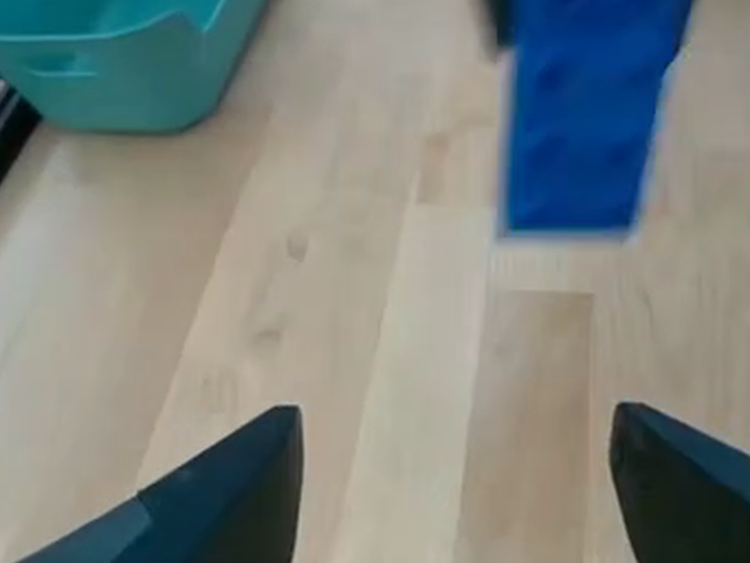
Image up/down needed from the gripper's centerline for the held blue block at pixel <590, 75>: up
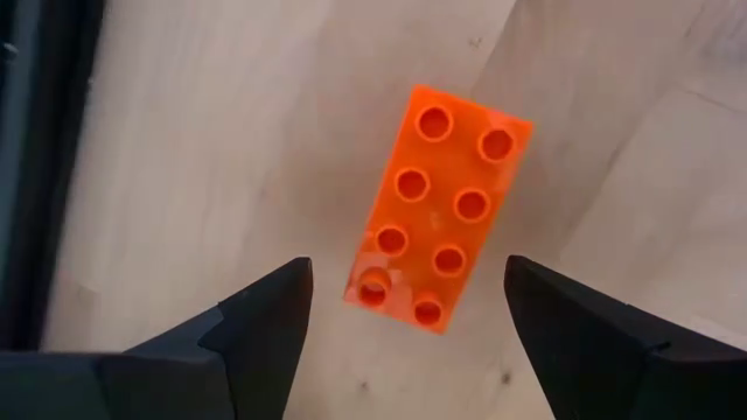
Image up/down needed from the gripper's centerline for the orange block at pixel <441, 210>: up
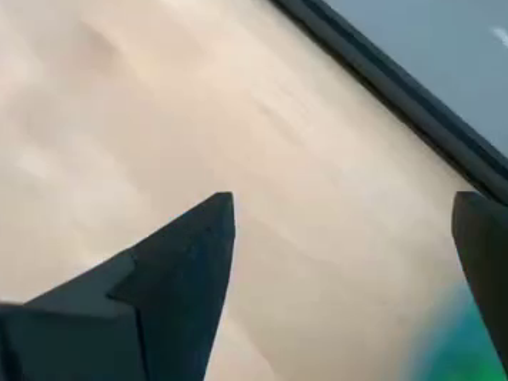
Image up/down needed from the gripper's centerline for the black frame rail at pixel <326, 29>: up
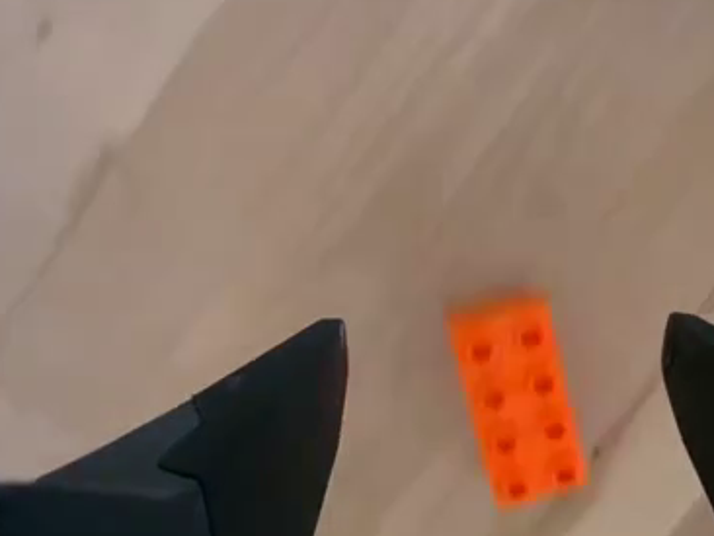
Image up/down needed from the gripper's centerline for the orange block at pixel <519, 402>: down
